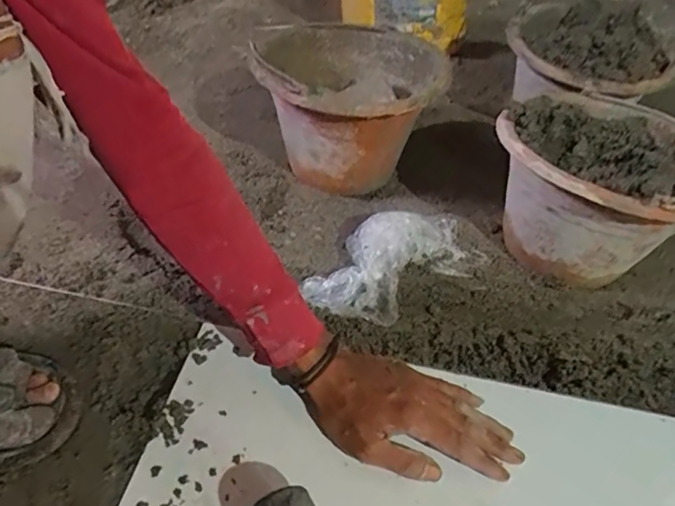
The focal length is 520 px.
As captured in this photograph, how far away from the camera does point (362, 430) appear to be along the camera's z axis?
1.434 feet

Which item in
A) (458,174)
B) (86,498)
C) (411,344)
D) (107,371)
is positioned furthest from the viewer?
(458,174)

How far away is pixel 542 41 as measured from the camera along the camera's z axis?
83.1 cm

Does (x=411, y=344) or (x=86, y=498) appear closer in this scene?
(x=86, y=498)

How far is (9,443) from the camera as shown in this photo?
438mm

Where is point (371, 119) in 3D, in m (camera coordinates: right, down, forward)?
(0.040, -0.156, 0.612)

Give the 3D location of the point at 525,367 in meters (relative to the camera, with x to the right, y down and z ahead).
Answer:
(0.195, 0.119, 0.543)

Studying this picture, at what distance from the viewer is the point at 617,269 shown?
620 millimetres

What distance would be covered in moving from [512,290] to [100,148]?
1.589ft

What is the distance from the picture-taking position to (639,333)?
60.4 cm

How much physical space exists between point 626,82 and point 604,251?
28.6 centimetres

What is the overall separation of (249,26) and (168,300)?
0.763 m

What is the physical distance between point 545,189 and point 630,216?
0.087 m

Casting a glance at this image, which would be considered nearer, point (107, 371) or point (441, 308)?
point (107, 371)

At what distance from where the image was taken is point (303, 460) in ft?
1.458

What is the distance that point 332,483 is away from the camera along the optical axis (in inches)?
17.02

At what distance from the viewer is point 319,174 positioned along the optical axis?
73.5cm

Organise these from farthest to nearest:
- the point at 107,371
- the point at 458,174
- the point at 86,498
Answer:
the point at 458,174 → the point at 107,371 → the point at 86,498

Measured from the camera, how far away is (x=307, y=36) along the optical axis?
771 mm

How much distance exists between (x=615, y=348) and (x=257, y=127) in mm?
646

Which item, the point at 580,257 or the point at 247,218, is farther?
the point at 580,257

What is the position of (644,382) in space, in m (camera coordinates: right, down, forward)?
(0.322, 0.135, 0.549)

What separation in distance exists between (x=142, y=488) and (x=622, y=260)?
0.546 meters
